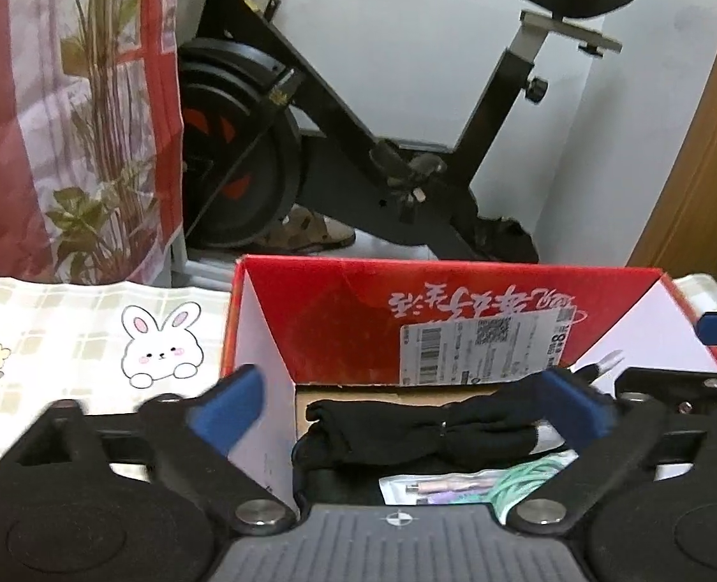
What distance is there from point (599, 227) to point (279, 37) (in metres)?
0.79

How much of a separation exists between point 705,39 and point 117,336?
36.83 inches

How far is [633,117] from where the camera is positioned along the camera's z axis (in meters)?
0.83

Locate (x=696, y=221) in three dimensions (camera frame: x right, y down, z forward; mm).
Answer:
(513, -100, 592)

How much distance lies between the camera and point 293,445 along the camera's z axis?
294mm

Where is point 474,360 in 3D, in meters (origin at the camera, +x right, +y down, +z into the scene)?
(0.085, 0.052, 0.344)

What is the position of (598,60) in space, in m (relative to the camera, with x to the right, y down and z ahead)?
(0.583, -0.564, 0.969)

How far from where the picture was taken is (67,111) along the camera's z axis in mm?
528

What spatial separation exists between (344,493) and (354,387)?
4.44 inches

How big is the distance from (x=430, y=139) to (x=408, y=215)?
0.29 metres

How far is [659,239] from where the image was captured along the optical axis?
645 mm

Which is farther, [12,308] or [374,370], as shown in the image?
[12,308]

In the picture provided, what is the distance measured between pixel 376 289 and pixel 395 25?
971 mm

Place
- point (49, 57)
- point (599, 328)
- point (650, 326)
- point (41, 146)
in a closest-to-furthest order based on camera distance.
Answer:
point (650, 326) < point (599, 328) < point (49, 57) < point (41, 146)

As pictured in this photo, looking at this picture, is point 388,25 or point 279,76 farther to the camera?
point 388,25

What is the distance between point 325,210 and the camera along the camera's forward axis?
1117mm

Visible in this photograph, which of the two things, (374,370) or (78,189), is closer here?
(374,370)

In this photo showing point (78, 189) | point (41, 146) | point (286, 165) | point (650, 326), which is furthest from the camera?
point (286, 165)

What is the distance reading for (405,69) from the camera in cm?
109.2

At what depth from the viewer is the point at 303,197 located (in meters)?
1.11

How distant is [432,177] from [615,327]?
49.4 centimetres

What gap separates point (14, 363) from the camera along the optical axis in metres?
0.33

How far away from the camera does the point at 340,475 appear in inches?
10.53
